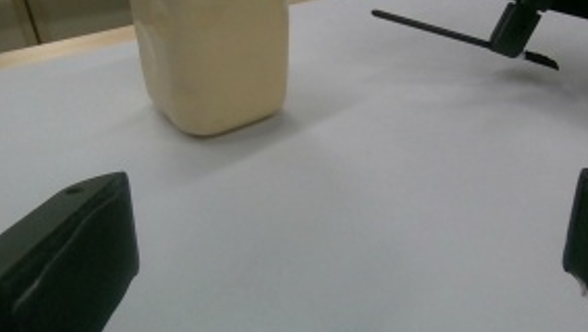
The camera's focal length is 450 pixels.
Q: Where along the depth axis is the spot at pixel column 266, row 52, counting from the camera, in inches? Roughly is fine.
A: Its depth is about 11 inches.
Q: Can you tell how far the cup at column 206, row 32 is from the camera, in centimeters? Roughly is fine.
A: The depth is 25 centimeters.
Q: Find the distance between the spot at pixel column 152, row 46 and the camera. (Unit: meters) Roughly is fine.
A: That's 0.28 meters.
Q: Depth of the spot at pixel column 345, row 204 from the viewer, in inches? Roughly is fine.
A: Maybe 10 inches.
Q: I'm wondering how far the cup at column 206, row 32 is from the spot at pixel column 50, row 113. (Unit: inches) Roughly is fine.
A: Estimated: 6 inches.
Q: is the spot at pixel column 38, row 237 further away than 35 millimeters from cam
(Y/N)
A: Y
